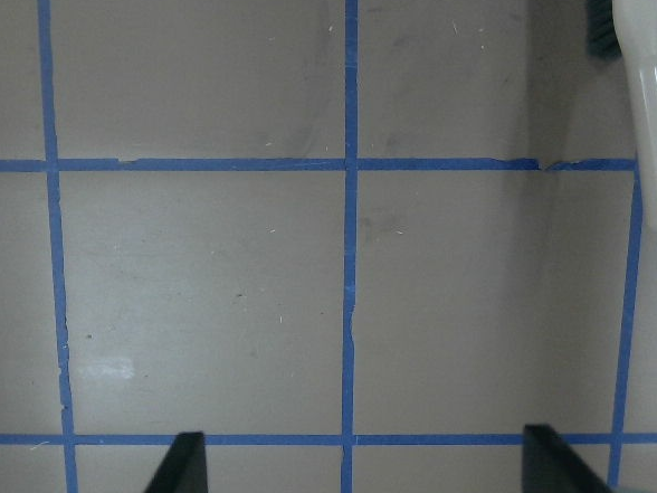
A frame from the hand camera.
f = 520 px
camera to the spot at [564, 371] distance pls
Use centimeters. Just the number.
44.9
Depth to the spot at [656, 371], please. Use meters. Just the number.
0.450
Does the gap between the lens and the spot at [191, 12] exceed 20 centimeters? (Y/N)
Y.
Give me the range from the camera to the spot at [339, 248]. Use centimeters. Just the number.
43.2
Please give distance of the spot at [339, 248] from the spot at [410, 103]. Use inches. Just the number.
5.1
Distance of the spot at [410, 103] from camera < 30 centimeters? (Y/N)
N.
